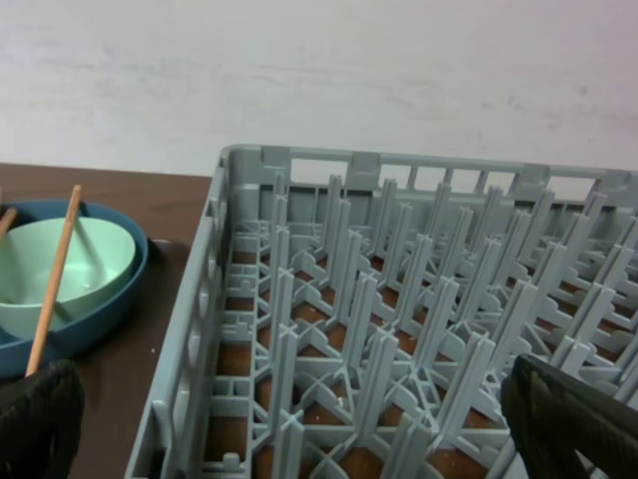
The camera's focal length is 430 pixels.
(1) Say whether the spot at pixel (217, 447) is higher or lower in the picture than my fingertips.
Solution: In the picture, the spot at pixel (217, 447) appears lower than the fingertips.
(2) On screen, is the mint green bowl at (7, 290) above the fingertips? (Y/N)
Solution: Y.
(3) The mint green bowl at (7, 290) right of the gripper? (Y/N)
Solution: N
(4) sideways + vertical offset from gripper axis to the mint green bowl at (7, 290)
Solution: Move 8.9 inches left and 4.3 inches down.
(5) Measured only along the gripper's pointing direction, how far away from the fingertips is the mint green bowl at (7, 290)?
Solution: The mint green bowl at (7, 290): 8.7 inches.
